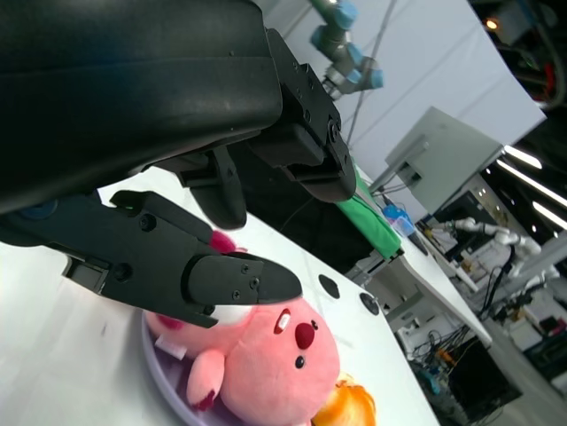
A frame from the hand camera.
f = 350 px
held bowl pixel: Not in this picture
doll position in the image: (275, 356)
